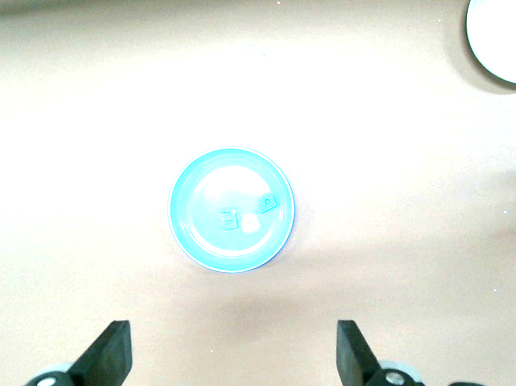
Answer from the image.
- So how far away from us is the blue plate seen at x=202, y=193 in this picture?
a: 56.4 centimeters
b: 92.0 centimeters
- a
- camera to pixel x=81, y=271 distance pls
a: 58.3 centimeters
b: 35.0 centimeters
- a
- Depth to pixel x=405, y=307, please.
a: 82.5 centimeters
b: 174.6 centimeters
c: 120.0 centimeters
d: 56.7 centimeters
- d
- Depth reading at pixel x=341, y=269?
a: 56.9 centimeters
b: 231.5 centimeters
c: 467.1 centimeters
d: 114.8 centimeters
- a
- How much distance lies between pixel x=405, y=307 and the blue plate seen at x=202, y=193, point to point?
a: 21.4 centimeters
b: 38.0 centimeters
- b
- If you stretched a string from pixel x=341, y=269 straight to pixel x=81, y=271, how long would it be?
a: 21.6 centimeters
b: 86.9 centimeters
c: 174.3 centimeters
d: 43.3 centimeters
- d
